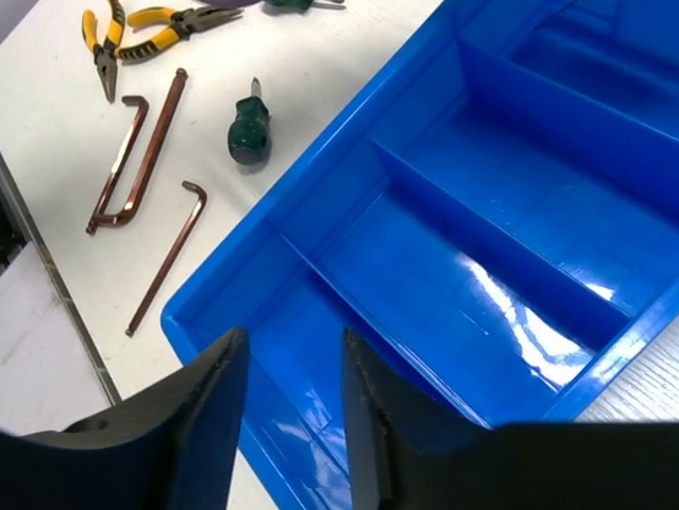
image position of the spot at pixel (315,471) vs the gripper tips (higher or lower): lower
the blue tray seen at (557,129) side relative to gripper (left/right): right
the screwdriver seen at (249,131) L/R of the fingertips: left
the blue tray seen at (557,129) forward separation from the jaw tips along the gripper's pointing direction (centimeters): 17.8
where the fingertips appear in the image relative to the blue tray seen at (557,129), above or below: below
